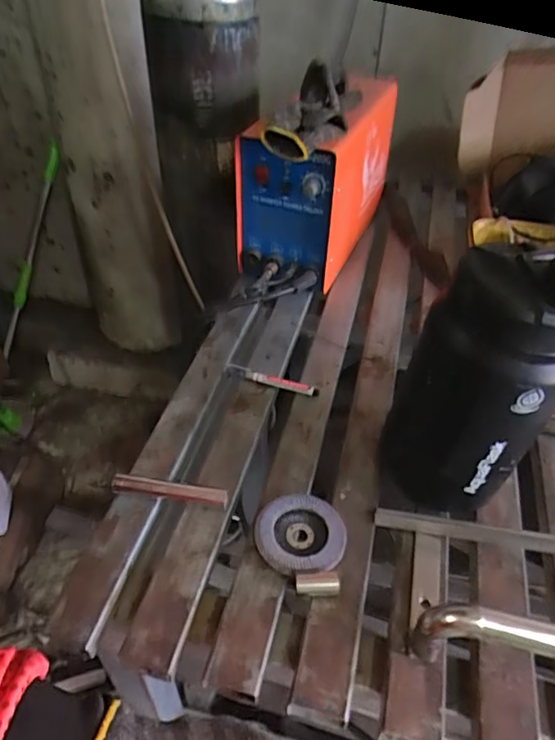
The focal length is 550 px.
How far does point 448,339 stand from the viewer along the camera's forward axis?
48.1cm

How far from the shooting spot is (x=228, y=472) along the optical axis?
0.609m

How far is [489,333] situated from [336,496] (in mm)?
244

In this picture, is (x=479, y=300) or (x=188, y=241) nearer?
(x=479, y=300)

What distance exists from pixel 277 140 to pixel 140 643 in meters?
0.581

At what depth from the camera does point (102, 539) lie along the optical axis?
1.765 feet

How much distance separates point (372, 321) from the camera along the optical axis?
0.818m

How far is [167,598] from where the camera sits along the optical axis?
19.96 inches

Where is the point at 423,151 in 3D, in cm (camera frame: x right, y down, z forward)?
(34.0, -50.8, 127.0)

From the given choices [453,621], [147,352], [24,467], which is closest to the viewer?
[453,621]

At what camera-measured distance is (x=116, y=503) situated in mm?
577

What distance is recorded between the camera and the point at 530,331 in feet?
1.372

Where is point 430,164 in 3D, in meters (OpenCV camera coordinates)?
(0.350, -0.471, 1.252)

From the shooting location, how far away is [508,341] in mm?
435

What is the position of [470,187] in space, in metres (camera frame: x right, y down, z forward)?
(0.402, -0.380, 1.138)

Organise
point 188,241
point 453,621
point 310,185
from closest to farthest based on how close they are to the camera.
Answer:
point 453,621 < point 310,185 < point 188,241

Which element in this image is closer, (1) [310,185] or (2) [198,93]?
(1) [310,185]

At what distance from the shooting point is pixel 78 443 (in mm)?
1594

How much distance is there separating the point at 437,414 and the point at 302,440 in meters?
0.185

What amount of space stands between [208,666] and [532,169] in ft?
2.862

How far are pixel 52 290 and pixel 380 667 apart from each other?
5.202ft

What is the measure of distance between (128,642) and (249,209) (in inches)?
23.74
